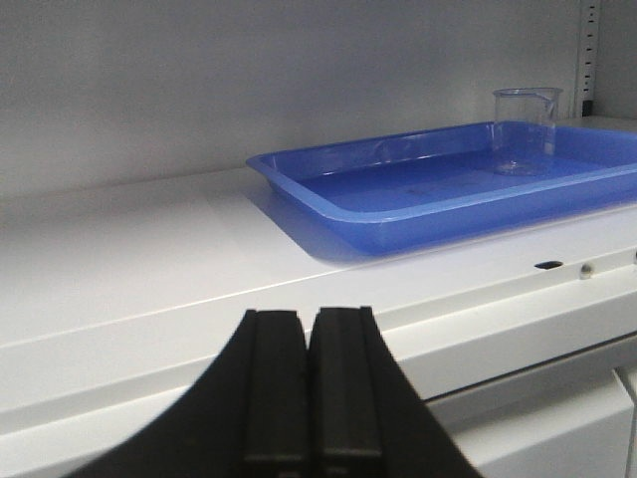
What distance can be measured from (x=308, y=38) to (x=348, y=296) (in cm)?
43.6

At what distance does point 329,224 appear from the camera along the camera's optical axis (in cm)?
30.6

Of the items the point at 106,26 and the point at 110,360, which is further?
the point at 106,26

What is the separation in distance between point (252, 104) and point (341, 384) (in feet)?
1.830

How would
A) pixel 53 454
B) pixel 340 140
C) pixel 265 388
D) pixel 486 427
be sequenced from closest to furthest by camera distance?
1. pixel 265 388
2. pixel 53 454
3. pixel 486 427
4. pixel 340 140

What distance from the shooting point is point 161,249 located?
356 millimetres

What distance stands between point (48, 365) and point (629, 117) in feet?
2.635

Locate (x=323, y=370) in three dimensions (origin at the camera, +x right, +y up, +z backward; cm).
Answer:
(0.3, -2.7, -8.5)

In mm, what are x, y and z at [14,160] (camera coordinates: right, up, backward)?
(-314, 60, -531)

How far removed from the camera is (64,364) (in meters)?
0.221

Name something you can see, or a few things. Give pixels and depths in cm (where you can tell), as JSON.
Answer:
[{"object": "beaker", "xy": [525, 130]}, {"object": "tray", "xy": [398, 224], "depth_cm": 28.5}]

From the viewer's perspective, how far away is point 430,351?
217 mm

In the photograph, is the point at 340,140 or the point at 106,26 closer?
the point at 106,26

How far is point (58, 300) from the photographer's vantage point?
0.287 metres

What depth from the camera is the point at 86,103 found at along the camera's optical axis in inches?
21.37

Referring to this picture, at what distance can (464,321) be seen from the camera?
0.240 m

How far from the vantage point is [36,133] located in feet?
1.750

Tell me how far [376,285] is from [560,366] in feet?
0.326
